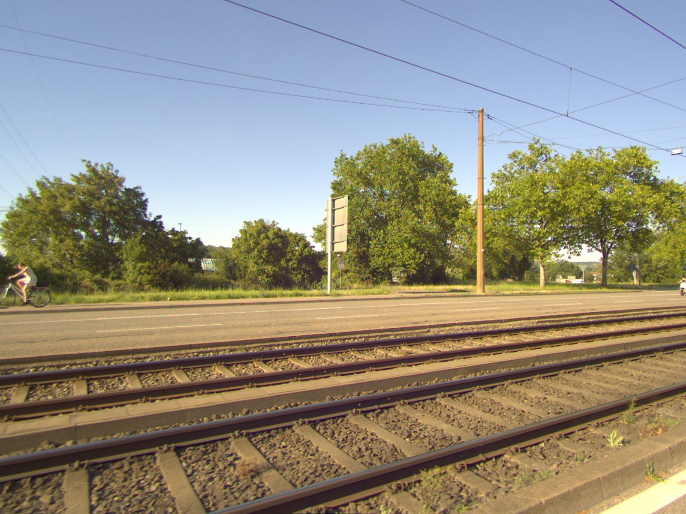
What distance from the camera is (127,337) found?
28.2 feet

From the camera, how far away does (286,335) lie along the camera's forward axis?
28.5 ft

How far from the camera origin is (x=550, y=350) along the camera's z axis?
794 centimetres

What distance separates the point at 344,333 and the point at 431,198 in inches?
1368

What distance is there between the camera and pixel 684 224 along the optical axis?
5993 cm

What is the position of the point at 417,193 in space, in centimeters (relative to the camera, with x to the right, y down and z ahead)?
(749, -617, 4321)

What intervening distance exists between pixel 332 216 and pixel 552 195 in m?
21.1

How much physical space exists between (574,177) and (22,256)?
4081 centimetres

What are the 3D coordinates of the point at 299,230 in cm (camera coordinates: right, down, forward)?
(-567, -323, 5414)

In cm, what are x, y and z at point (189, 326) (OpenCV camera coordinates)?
(-385, 167, 1040)

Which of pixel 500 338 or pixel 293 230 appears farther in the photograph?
pixel 293 230

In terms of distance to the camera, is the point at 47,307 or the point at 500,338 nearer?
the point at 500,338

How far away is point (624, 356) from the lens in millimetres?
8035

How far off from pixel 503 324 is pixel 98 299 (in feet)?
53.8

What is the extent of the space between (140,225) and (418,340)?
26.1 m

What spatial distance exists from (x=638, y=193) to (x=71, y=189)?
151 ft

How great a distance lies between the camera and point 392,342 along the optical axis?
29.7 feet

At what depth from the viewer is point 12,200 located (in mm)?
23562

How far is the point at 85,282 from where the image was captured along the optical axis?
2215 centimetres

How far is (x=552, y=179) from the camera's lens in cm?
3680

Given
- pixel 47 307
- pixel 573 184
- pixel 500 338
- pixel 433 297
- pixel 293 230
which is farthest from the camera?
pixel 293 230

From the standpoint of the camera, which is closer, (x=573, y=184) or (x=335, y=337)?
(x=335, y=337)

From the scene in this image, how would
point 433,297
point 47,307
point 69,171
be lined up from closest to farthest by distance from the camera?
point 47,307 < point 433,297 < point 69,171
